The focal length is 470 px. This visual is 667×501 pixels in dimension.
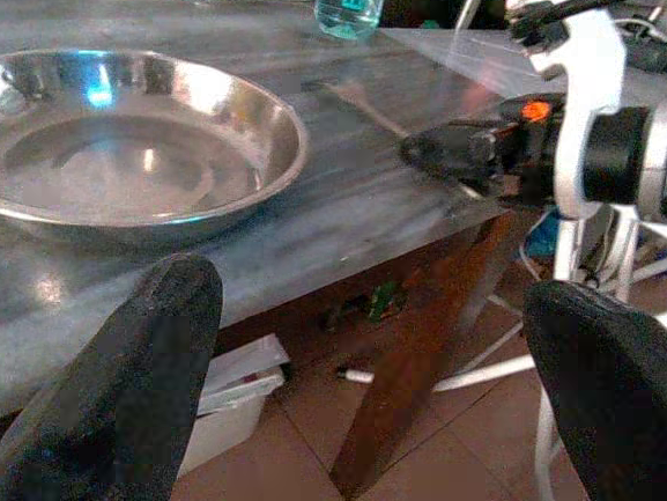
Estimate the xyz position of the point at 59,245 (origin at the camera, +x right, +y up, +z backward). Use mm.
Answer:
(-107, 2, -183)

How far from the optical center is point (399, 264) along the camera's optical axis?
0.837 ft

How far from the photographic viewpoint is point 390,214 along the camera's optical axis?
0.811 feet

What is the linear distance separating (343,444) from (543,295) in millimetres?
715

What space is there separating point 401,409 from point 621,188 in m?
0.448

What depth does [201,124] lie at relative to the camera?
266 millimetres

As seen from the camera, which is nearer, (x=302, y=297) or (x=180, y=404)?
(x=180, y=404)

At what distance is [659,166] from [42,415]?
0.230 m

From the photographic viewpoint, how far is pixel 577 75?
213 millimetres

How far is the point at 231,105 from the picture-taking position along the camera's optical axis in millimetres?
267

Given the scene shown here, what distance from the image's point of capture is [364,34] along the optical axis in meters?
0.500

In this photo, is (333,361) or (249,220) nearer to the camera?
(249,220)

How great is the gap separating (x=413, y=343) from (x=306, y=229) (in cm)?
33.9

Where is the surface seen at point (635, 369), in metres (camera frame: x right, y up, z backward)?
(0.043, -0.017, -0.065)

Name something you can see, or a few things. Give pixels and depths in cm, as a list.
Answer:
- steel bowl (118, 145): 24.3 cm

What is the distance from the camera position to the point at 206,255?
0.644 feet

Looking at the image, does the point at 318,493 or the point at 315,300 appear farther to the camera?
the point at 318,493

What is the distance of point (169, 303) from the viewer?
0.076 metres
